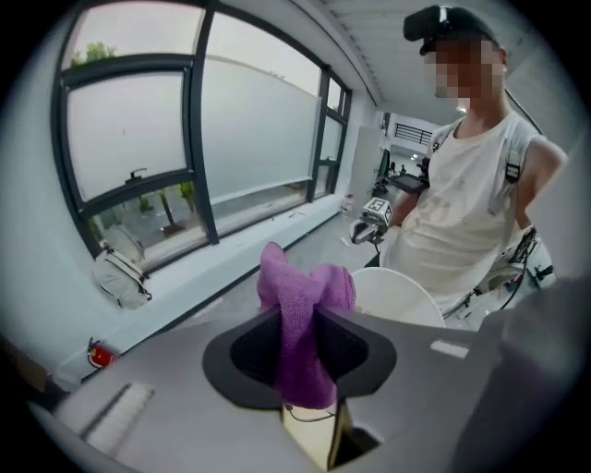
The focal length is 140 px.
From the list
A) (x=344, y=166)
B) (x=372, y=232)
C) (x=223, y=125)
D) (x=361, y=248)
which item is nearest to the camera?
(x=372, y=232)

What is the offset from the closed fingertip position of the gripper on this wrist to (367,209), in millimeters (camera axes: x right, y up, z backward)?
(258, 150, -364)

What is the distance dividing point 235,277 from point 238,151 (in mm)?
1173

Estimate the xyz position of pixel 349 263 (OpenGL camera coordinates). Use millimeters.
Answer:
(716, -369, -1732)

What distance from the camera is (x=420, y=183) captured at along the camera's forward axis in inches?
14.55

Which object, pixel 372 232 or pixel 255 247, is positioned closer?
pixel 372 232

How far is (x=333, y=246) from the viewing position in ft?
6.589

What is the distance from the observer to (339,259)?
179.0 cm

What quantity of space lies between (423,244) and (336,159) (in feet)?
8.979

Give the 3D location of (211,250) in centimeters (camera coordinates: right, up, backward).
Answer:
(-74.5, -13.7, -114.3)

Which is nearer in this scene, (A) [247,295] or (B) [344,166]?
(A) [247,295]

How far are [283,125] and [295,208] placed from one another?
1130mm

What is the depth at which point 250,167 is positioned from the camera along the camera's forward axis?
4.164ft

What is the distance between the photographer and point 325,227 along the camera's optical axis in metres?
2.415

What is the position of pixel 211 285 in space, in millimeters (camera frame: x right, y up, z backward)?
(-709, -424, -1055)

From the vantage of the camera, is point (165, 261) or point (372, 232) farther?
point (165, 261)

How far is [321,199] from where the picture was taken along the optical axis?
258.3cm

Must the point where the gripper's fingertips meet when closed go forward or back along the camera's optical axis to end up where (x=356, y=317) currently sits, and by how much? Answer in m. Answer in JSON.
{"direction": "back", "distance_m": 0.039}

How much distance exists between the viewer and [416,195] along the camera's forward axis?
43.2cm

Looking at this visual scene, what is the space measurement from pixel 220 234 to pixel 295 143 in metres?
1.400

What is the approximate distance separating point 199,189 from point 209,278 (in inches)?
27.89

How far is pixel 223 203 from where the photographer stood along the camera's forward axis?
1301 mm

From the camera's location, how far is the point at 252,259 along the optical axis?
1360mm

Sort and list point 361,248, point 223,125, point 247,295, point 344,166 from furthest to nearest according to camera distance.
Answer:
point 344,166 → point 361,248 → point 247,295 → point 223,125

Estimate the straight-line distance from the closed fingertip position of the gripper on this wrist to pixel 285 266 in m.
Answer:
0.032

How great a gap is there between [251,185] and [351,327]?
4.972ft

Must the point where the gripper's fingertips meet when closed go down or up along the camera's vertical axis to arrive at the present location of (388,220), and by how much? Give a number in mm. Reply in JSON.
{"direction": "up", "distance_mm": 108}
